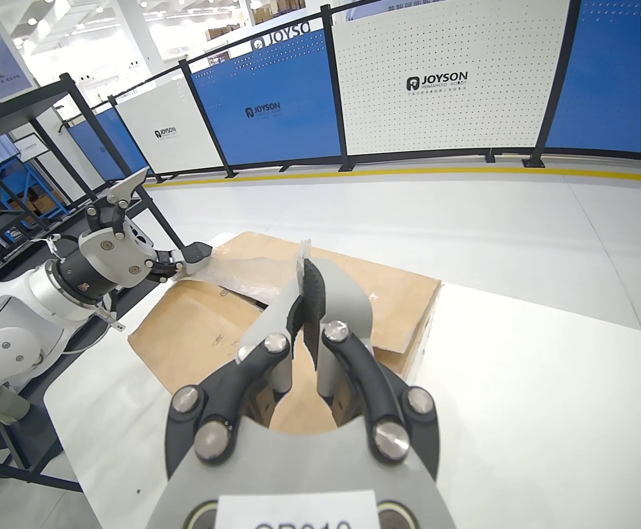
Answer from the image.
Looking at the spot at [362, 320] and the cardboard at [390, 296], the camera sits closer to the spot at [362, 320].
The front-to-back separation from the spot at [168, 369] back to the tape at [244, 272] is 6 cm.
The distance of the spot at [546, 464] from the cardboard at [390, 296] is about 25 cm.
